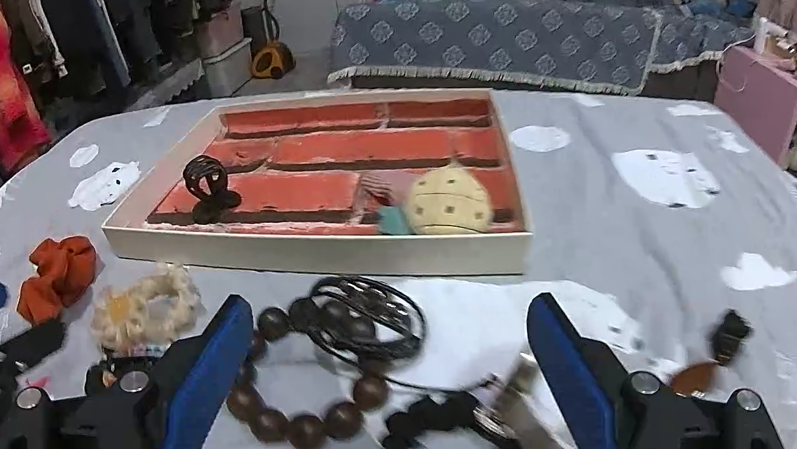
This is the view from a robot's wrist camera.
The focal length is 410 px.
which is deeper the brown drop bead at 344,418 or the cream stitched plush ornament at 450,200 Looks like the cream stitched plush ornament.
will need to grip the cream stitched plush ornament at 450,200, how wide is it
No need to be exact. It's about 54 millimeters across.
need distance the cream stitched plush ornament at 450,200 to the black scrunchie at 406,426
No need to be exact. Estimated: 141 millimeters.
